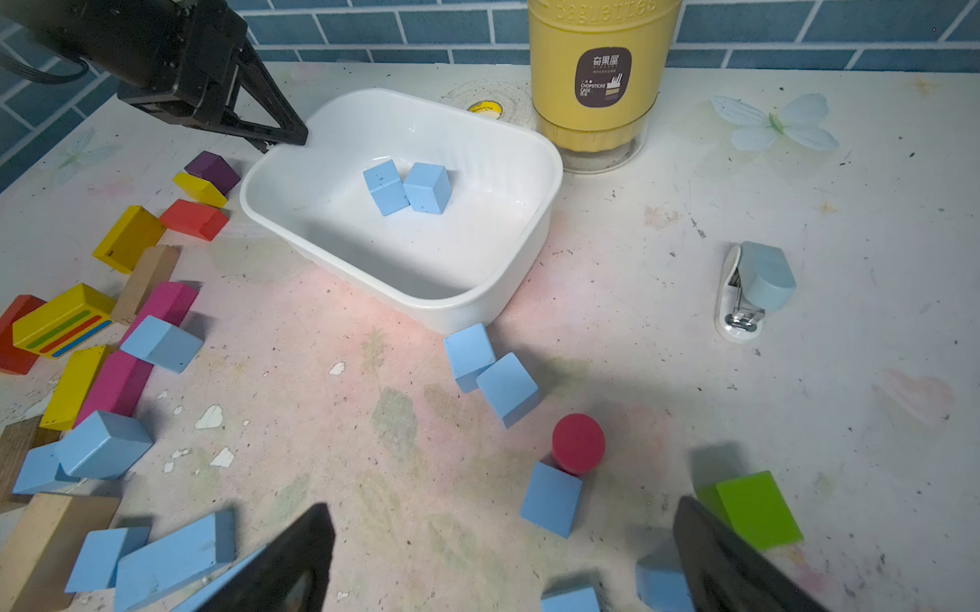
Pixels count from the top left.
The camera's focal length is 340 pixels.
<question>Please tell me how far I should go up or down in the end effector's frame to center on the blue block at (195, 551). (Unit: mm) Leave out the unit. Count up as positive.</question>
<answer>-126</answer>
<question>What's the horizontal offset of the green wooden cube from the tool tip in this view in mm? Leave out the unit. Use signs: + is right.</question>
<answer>+127</answer>
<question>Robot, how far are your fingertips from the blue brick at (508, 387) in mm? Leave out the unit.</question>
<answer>122</answer>
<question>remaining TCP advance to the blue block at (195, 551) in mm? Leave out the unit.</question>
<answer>65</answer>
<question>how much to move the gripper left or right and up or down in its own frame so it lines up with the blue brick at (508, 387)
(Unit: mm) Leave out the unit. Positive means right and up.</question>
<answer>[+7, -46]</answer>
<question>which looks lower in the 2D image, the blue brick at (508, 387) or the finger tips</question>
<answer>the finger tips</answer>
